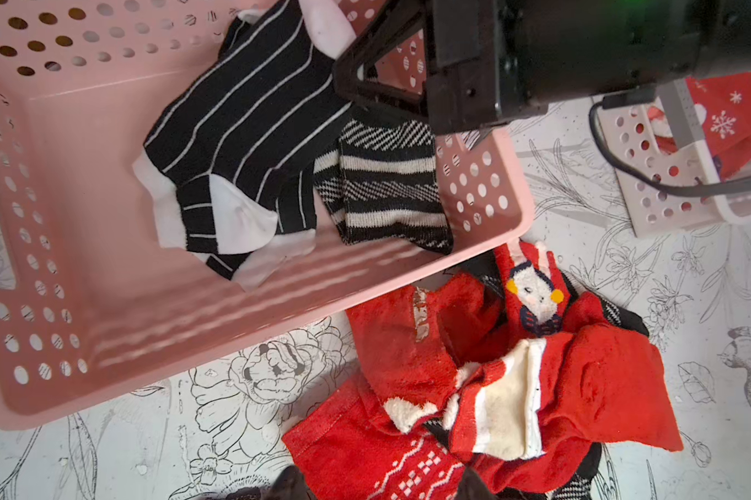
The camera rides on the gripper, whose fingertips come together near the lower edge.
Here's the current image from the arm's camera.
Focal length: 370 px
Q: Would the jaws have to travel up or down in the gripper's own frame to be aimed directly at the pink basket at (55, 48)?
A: It's up.
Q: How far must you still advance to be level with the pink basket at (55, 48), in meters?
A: Close to 0.20 meters.
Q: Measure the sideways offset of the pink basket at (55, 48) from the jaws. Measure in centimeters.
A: 20 centimeters left, roughly.
